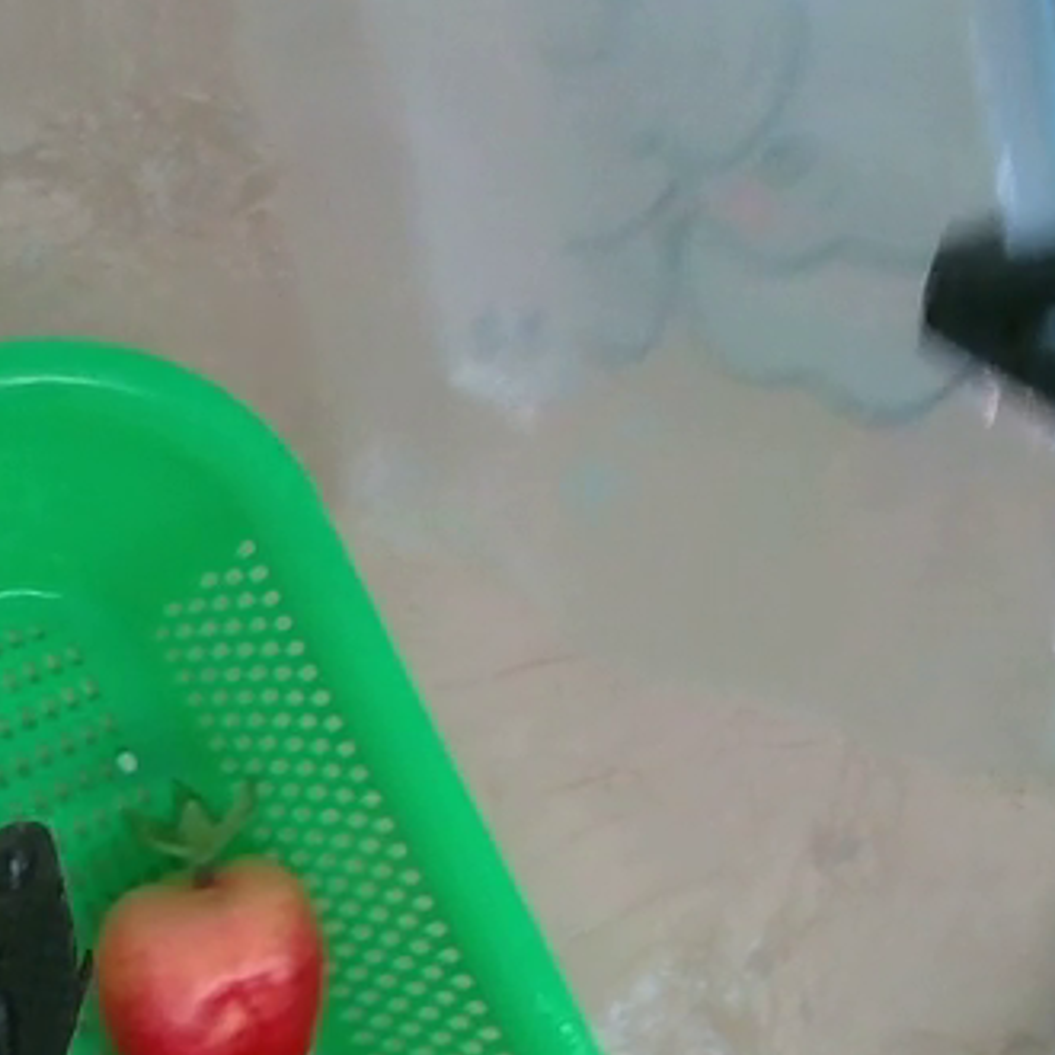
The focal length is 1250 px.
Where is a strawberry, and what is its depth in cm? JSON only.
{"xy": [212, 989], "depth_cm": 31.2}
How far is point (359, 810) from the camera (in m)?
0.323
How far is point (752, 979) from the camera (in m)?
0.444
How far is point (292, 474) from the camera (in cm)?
32.2
